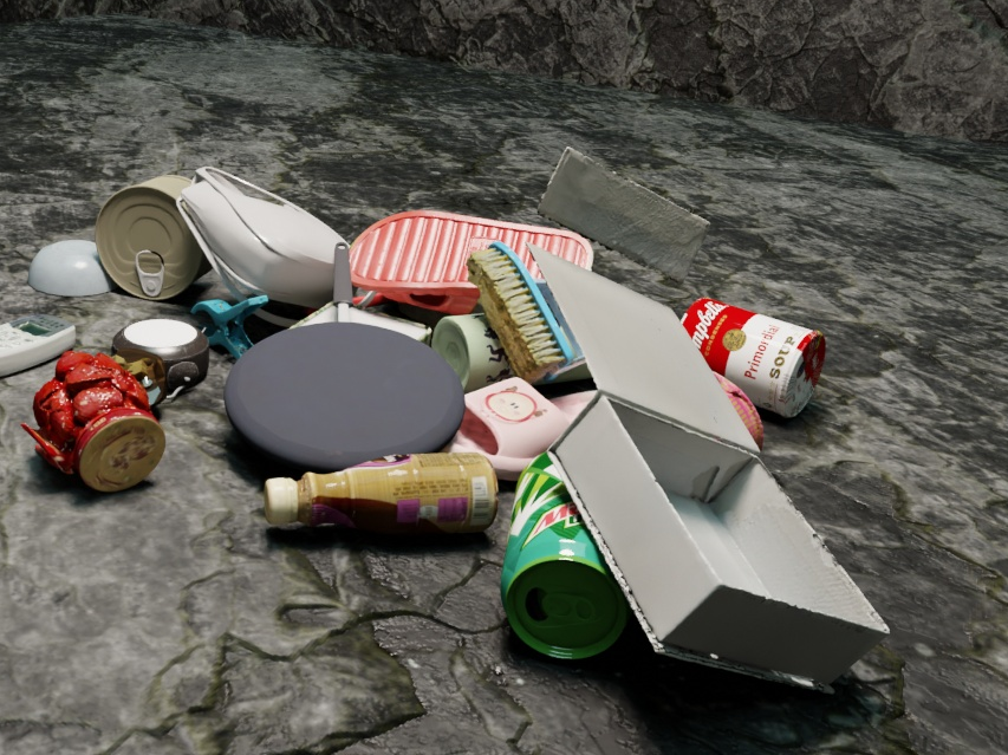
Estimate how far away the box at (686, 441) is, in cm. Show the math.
Opposite edges: (530, 249), (828, 689)
Physical size ≈ 36.5 cm
Apparent size = √((828 - 530)² + (689 - 249)²) = 531 px
Focal length ≈ 1080 px
Depth = focal length · physical size / apparent size = 1080 · 36.5 / 531 = 74.2 cm
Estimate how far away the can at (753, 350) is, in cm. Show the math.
Opposite edges: (682, 321), (823, 365)
Physical size ≈ 14.4 cm
Apparent size = √((823 - 682)² + (365 - 321)²) = 148 px
Depth = focal length · physical size / apparent size = 1080 · 14.4 / 148 = 105.1 cm
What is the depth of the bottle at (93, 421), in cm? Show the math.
Opposite edges: (41, 386), (158, 462)
Physical size ≈ 10.8 cm
Apparent size = √((158 - 41)² + (462 - 386)²) = 140 px
Depth = focal length · physical size / apparent size = 1080 · 10.8 / 140 = 83.3 cm
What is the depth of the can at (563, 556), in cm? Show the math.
Opposite edges: (521, 474), (612, 646)
Physical size ≈ 13.0 cm
Apparent size = √((612 - 521)² + (646 - 474)²) = 195 px
Depth = focal length · physical size / apparent size = 1080 · 13.0 / 195 = 72.0 cm
